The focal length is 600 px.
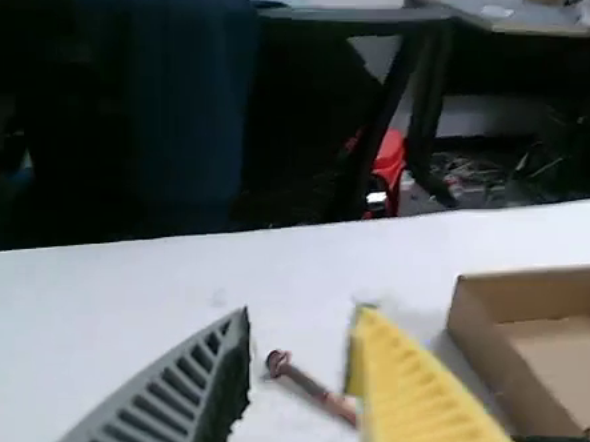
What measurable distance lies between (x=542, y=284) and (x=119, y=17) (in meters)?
0.408

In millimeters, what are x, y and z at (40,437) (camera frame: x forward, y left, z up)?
(339, 143, -122)

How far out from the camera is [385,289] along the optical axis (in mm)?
488

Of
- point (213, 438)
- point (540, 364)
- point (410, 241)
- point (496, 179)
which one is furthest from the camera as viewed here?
point (496, 179)

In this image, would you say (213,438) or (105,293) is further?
(105,293)

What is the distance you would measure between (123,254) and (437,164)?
218.6cm

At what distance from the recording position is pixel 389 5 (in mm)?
2231

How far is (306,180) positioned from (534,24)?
1.459m

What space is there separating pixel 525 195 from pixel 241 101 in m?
2.015

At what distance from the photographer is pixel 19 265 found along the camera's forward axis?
481mm

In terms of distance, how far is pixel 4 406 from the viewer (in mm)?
356

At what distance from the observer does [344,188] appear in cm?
86.4

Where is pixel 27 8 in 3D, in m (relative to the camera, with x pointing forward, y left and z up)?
(0.554, 0.246, 0.195)

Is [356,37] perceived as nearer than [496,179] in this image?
Yes

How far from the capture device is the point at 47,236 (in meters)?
0.707

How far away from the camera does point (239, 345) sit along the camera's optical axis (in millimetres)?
115

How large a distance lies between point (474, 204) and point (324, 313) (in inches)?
74.87

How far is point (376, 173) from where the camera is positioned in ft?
2.994

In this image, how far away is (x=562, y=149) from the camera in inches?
96.28

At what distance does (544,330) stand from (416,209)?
1719mm

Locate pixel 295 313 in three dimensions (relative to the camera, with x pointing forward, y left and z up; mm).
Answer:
(451, 0, -70)

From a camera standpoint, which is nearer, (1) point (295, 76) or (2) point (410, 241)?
(2) point (410, 241)

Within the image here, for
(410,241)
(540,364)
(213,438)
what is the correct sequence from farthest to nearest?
(410,241) > (540,364) > (213,438)
